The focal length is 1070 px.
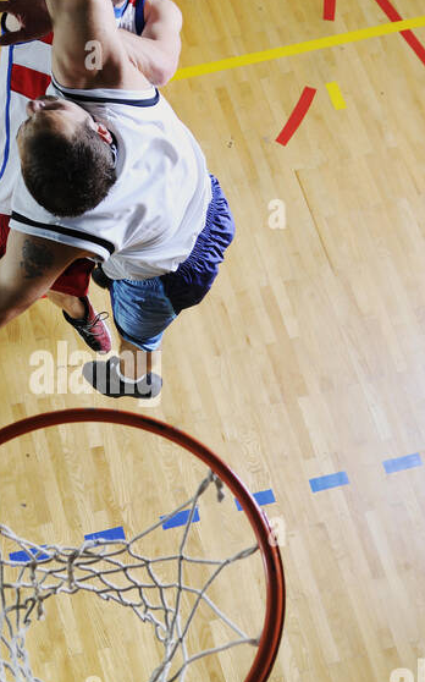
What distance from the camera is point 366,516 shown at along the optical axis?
141 inches

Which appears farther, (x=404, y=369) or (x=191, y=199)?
(x=404, y=369)

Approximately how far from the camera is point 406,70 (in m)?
4.43

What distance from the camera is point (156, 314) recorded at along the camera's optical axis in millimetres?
3524

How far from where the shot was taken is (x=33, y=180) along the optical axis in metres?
2.60

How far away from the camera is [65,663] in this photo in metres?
3.22

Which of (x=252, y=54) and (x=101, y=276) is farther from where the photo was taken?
(x=252, y=54)

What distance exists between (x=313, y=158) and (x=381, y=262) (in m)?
0.49

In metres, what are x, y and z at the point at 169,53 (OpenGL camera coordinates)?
(-0.15, 0.96, -3.70)

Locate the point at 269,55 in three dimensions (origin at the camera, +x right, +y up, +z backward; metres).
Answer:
(0.21, 1.12, -4.40)

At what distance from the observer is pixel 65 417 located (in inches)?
101

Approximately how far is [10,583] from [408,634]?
127cm

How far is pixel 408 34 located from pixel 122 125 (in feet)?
6.77

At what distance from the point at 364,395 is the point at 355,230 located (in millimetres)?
654

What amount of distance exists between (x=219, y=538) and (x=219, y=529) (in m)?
0.03

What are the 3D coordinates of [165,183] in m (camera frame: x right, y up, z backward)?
(-0.13, 0.43, -3.00)

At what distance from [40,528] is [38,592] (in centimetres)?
30

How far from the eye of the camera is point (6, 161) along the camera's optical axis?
11.5 ft

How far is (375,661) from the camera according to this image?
3.36 metres

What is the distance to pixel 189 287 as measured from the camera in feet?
11.7
